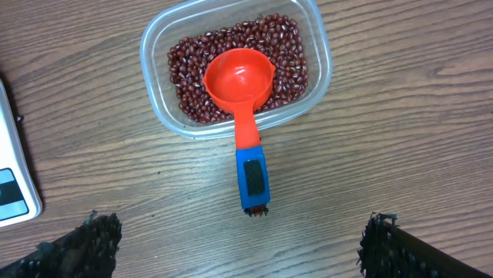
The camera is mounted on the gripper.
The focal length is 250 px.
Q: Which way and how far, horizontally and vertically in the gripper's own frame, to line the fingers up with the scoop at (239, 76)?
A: 0.7 cm to the left, then 2.2 cm up
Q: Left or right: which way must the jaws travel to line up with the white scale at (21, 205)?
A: left
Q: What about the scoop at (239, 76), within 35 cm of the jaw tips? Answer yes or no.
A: yes
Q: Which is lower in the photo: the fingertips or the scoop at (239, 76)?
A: the fingertips
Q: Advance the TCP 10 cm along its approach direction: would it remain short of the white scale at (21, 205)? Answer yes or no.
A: yes
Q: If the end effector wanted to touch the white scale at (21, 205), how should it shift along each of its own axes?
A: 25.2 cm to the left, then 11.4 cm down, then 14.8 cm forward
